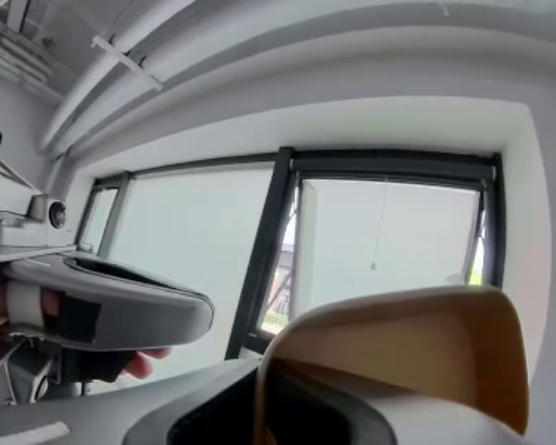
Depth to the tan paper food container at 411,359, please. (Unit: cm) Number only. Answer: 11.6
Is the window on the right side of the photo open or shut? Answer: The window on the right is tilted open.
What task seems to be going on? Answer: Handling a tan container with a gripper
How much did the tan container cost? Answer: Can't tell from the photo
